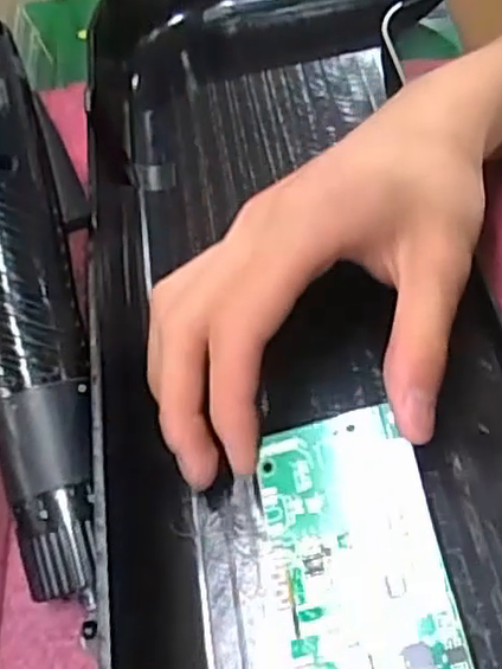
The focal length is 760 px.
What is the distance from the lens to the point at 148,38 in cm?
37.5

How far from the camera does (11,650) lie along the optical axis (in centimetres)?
26.0

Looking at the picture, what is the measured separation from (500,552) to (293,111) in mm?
222

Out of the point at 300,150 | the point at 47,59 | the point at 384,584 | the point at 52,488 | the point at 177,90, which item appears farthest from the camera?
the point at 47,59

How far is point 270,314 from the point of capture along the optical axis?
9.16 inches

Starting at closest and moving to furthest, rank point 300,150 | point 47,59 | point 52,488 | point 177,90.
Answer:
point 52,488
point 300,150
point 177,90
point 47,59

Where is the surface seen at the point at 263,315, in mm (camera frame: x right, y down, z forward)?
(5, -6, 233)

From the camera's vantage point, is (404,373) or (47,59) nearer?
(404,373)

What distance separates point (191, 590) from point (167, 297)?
9.4cm

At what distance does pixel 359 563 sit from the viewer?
0.734 ft

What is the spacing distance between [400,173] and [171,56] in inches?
7.67

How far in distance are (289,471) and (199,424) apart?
0.033 metres

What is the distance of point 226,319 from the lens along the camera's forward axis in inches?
9.29

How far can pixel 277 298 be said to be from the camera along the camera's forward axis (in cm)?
23.2

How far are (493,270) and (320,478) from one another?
0.119 m

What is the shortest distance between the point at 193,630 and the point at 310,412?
8.0cm

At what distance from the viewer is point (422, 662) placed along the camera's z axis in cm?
21.0

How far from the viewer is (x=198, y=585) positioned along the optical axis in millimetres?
255

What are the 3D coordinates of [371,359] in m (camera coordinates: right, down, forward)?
(0.046, 0.009, 0.282)

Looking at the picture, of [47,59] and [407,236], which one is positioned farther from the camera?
[47,59]

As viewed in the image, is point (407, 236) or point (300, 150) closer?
point (407, 236)

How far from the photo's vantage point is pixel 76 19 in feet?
1.476

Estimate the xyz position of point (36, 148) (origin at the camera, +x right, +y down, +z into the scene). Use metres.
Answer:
(-0.073, -0.065, 0.271)
